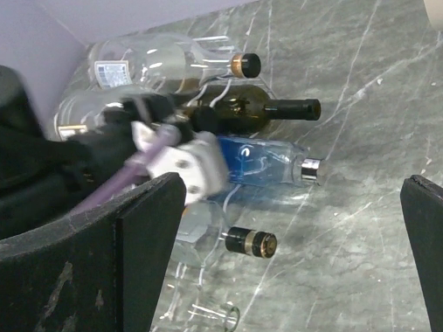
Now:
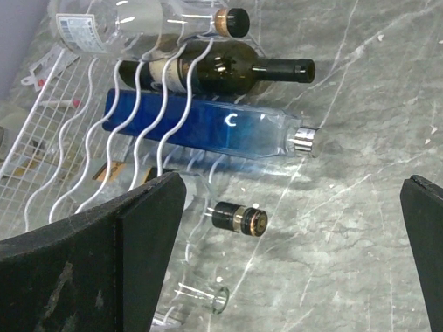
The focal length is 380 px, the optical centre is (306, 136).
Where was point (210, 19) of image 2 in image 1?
[227, 63]
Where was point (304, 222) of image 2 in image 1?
[310, 248]
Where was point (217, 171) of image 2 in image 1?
[230, 202]
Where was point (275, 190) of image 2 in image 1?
[284, 219]
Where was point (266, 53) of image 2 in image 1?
[276, 96]
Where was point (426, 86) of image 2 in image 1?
[421, 122]
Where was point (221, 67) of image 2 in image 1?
[236, 107]
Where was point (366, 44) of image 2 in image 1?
[367, 87]
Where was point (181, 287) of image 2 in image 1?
[195, 308]
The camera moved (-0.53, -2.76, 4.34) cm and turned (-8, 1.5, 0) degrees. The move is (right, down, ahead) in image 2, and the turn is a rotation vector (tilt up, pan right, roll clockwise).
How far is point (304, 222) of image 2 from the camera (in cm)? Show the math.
Match in image 1: (310, 248)
Lens distortion: small
Corrected for the turn = (310, 248) rotated by (8, -1.5, 0) degrees = (300, 192)
Shift in y = 192 - 222 = -30 px
Pixels from centre = 192 - 136 = 56 px
Depth = (focal length * move down - pixels from centre * move ahead) / shift = (380 * (-2.76) - 56 * 4.34) / (-30) = (-1048.8 - 243.04) / (-30) = -1291.84 / (-30) = 43.1 cm
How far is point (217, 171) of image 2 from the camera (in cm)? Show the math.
Match in image 1: (230, 202)
Lens distortion: small
Corrected for the turn = (230, 202) rotated by (8, -1.5, 0) degrees = (221, 149)
Shift in y = 149 - 171 = -22 px
Pixels from centre = 149 - 136 = 13 px
Depth = (focal length * move down - pixels from centre * move ahead) / shift = (380 * (-2.76) - 13 * 4.34) / (-22) = (-1048.8 - 56.42) / (-22) = -1105.22 / (-22) = 50.2 cm
